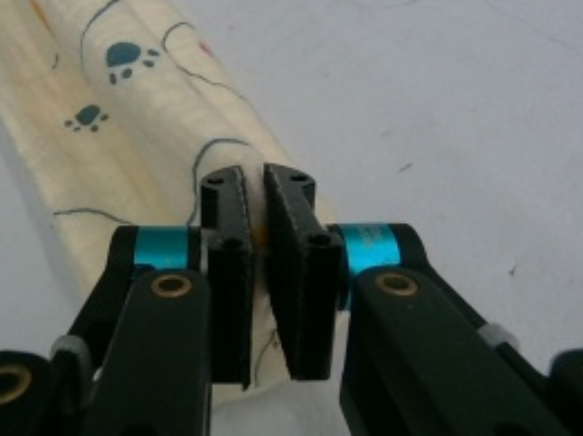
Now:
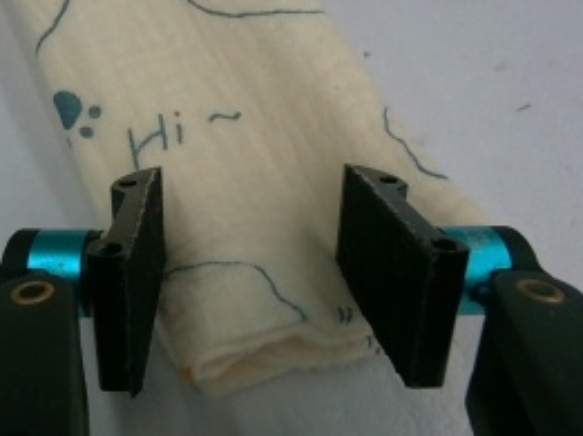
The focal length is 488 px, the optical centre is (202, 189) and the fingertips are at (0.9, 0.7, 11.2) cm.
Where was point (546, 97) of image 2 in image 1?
[424, 155]
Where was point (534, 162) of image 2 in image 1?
[413, 216]
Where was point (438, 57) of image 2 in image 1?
[334, 133]
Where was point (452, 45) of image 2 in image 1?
[345, 120]
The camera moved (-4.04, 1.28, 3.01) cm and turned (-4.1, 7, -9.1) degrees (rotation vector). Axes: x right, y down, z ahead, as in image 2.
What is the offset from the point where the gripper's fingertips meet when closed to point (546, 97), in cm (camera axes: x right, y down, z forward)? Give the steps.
In image 1: (424, 155)
Lens distortion: small
Without the rotation = (424, 155) rotated by (4.1, -7, 9.1) degrees = (362, 152)
Shift in x = 362 - 546 = -184 px
Pixels from centre = 362 - 202 = 160 px
Depth = (focal length * move right - pixels from centre * move ahead) / shift = (488 * (-4.04) - 160 * 3.01) / (-184) = (-1971.52 - 481.6) / (-184) = -2453.12 / (-184) = 13.3 cm
Right of the camera = (x - centre x) * depth / focal length = (546 - 202) * 13.3 / 488 = 9.4 cm
Down from the camera = (y - centre y) * depth / focal length = (97 - 189) * 13.3 / 488 = -2.5 cm
Offset = (right, down, depth) - fingertips = (9.4, -2.5, 13.3) - (0.9, 0.7, 11.2) = (8.5, -3.2, 2.1) cm
Would closing now pinch that exact spot? no
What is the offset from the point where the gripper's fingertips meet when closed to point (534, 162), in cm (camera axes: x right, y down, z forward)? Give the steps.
In image 1: (413, 216)
Lens distortion: small
Without the rotation = (413, 216) rotated by (4.1, -7, 9.1) degrees = (341, 208)
Shift in x = 341 - 534 = -193 px
Pixels from centre = 341 - 202 = 139 px
Depth = (focal length * move right - pixels from centre * move ahead) / shift = (488 * (-4.04) - 139 * 3.01) / (-193) = (-1971.52 - 418.39) / (-193) = -2389.91 / (-193) = 12.4 cm
Right of the camera = (x - centre x) * depth / focal length = (534 - 202) * 12.4 / 488 = 8.4 cm
Down from the camera = (y - centre y) * depth / focal length = (162 - 189) * 12.4 / 488 = -0.7 cm
Offset = (right, down, depth) - fingertips = (8.4, -0.7, 12.4) - (0.9, 0.7, 11.2) = (7.5, -1.4, 1.2) cm
Would closing now pinch that exact spot? no
